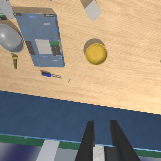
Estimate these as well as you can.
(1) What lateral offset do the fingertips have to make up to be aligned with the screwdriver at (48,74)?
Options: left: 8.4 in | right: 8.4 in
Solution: left: 8.4 in
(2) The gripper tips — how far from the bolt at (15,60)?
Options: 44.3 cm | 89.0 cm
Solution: 44.3 cm
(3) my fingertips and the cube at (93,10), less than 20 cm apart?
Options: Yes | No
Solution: No
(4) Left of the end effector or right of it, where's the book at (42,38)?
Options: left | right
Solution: left
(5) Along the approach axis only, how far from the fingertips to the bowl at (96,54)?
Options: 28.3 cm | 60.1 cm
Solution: 28.3 cm
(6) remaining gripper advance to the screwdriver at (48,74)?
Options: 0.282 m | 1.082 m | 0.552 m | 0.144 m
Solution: 0.282 m
